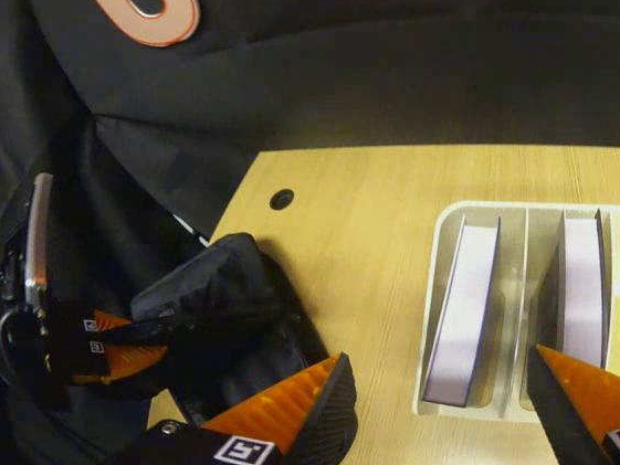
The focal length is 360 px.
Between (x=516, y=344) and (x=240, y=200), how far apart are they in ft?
2.003

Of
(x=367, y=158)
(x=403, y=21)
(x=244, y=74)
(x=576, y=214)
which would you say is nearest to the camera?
(x=576, y=214)

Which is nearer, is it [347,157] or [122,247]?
[347,157]

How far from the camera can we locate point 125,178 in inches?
35.27

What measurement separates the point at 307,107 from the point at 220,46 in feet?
0.658

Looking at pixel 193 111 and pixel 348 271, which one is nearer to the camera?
pixel 348 271

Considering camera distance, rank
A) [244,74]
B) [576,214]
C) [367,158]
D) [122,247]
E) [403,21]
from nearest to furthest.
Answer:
[576,214]
[403,21]
[244,74]
[367,158]
[122,247]

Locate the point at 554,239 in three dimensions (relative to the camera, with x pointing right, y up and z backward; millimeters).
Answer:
(245, -11, -299)

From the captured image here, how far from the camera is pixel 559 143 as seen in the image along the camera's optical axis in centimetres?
46.4

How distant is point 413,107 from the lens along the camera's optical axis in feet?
1.661

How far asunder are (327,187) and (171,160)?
50.1cm

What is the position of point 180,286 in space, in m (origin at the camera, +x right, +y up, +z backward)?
(-0.213, -0.097, -0.541)

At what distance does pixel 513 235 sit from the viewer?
12.58 inches

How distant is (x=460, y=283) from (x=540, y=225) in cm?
14.4

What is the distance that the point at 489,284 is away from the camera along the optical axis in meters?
0.215

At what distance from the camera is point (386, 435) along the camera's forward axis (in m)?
0.377

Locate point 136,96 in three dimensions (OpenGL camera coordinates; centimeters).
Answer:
(-42.4, 32.3, -68.8)

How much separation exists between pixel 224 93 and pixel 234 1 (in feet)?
0.795

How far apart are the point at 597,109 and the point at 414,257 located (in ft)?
1.224

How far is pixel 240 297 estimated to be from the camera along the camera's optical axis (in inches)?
19.28

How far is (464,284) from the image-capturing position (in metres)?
0.222

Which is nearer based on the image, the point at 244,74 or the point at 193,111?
the point at 244,74

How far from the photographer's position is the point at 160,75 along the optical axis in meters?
0.596
